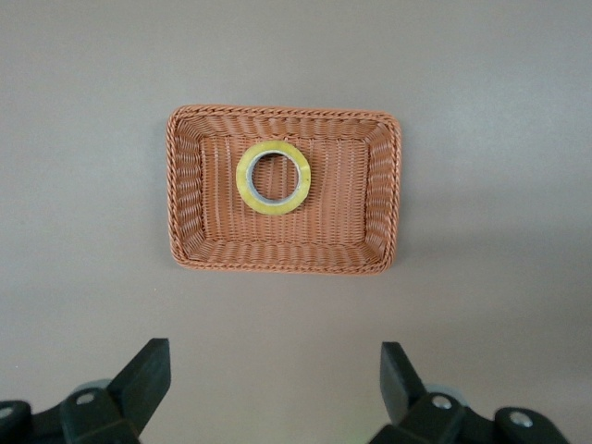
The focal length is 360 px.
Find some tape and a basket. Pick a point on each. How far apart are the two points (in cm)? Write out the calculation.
Tape: at (273, 177), depth ≈ 58.6 cm
Basket: at (394, 193), depth ≈ 53.5 cm
Gap in the image plane ≈ 18.7 cm
Depth gap = 58.6 - 53.5 = 5.1 cm
Total distance = √(gap in the image plane² + depth gap²) = √(18.7² + 5.1²) = 19.4 cm
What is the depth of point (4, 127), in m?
0.576
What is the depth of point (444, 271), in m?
0.614
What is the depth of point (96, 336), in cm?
62.7
